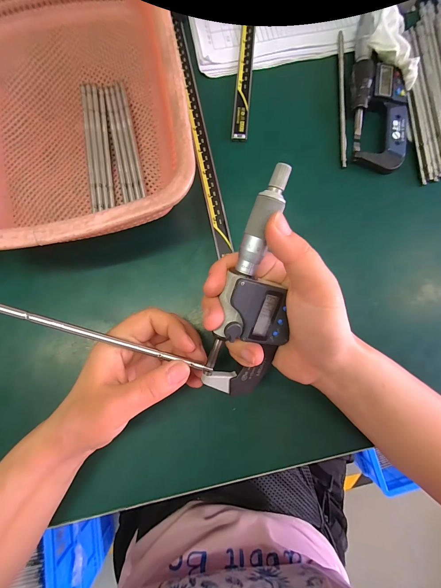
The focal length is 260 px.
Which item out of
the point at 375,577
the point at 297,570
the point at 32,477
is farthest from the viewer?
the point at 375,577

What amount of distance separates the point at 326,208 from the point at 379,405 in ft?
0.632

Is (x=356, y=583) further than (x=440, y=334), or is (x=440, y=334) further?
(x=356, y=583)

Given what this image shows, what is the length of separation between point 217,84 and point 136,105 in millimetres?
93

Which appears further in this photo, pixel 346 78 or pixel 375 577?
pixel 375 577

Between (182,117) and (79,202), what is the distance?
13.5 cm

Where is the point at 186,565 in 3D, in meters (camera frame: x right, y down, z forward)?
(-0.032, 0.257, 0.248)

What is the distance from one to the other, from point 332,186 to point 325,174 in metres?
0.015

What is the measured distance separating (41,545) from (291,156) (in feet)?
2.921

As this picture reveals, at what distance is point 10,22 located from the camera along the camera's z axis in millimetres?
275

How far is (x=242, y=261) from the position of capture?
16.7cm

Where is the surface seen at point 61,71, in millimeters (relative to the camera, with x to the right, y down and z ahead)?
(-169, -237, 279)

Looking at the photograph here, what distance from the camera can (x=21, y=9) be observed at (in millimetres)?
272

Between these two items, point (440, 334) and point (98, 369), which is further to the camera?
point (440, 334)

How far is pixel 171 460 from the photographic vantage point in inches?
9.19

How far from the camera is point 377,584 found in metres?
0.709

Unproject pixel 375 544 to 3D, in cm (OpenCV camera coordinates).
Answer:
(44.2, 71.6, 74.8)

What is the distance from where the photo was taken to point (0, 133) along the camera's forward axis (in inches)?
10.74

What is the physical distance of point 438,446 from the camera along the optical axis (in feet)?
0.583

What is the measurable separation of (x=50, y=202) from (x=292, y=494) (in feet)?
1.385

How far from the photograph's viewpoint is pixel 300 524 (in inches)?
11.96

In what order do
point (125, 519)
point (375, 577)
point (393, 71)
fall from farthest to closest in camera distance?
1. point (375, 577)
2. point (125, 519)
3. point (393, 71)

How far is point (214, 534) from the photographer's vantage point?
0.268 m
